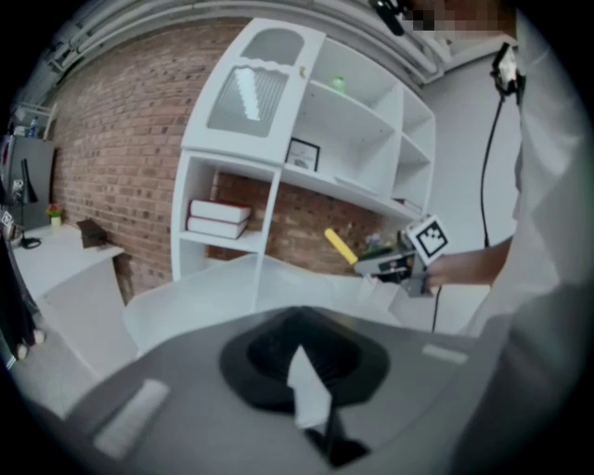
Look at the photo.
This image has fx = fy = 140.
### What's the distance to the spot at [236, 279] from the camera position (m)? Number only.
0.361

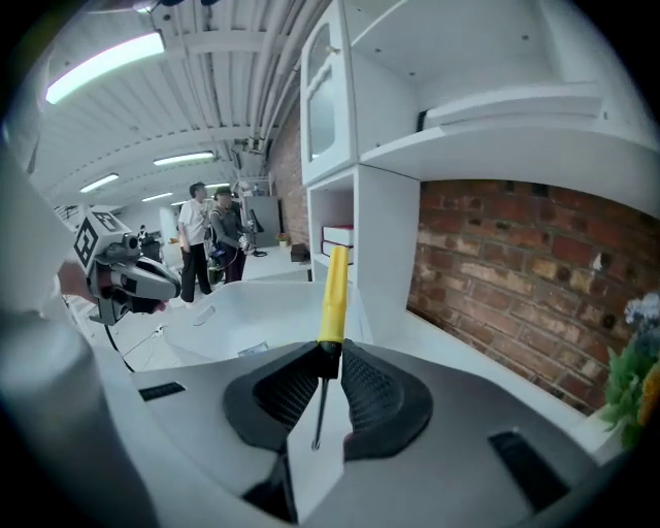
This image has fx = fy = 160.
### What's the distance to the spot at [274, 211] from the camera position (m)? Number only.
2.347

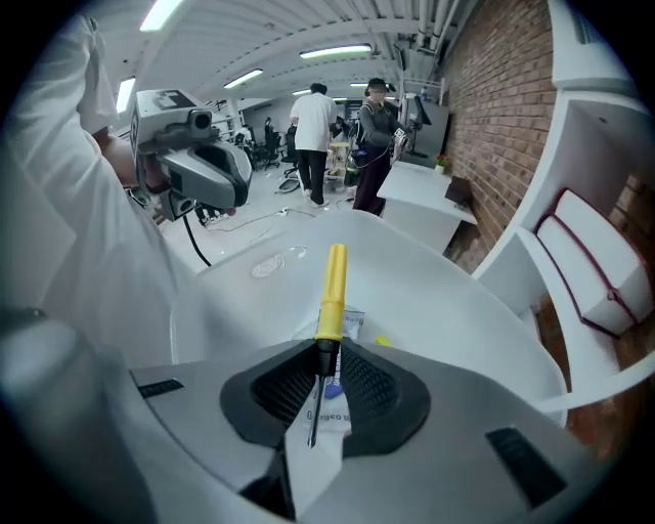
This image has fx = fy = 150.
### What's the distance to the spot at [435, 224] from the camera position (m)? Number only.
0.808

